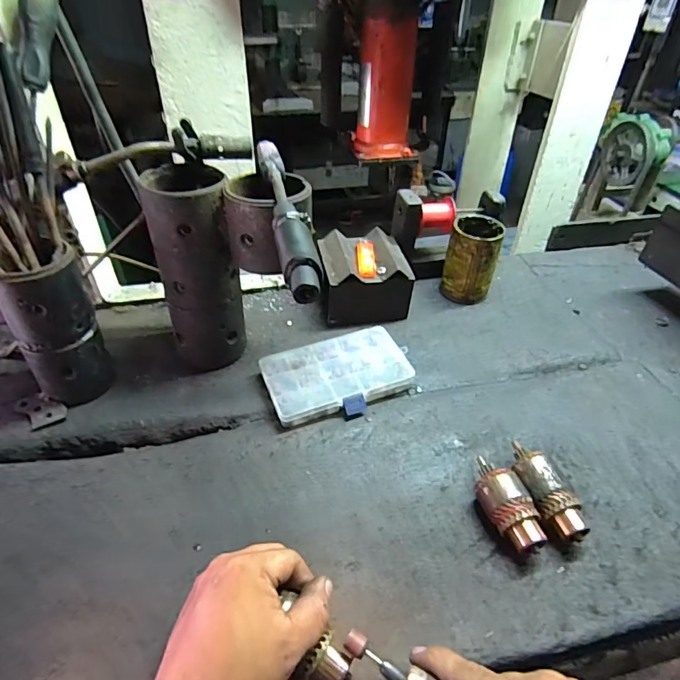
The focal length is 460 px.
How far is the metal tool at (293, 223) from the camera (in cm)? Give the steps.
Edges: (269, 140), (308, 304)
Real size across the view ≈ 15.2 cm
Size in the image = √((308 − 269)² + (304 − 140)²) = 169 px
Depth = focal length × real size ÷ size in the image = 460 × 15.2 ÷ 169 = 41.4 cm
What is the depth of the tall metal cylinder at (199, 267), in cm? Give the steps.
Edges: (177, 164), (209, 371)
Real size across the view ≈ 25.1 cm
Size in the image = √((209 − 177)² + (371 − 164)²) = 209 px
Depth = focal length × real size ÷ size in the image = 460 × 25.1 ÷ 209 = 55.2 cm
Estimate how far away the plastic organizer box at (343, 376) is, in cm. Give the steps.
Edges: (268, 394), (403, 351)
Real size across the view ≈ 17.7 cm
Size in the image = √((403 − 268)² + (394 − 351)²) = 142 px
Depth = focal length × real size ÷ size in the image = 460 × 17.7 ÷ 142 = 57.3 cm
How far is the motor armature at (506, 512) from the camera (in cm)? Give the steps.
Edges: (477, 457), (535, 550)
Real size across the view ≈ 10.5 cm
Size in the image = √((535 − 477)² + (550 − 457)²) = 110 px
Depth = focal length × real size ÷ size in the image = 460 × 10.5 ÷ 110 = 43.9 cm
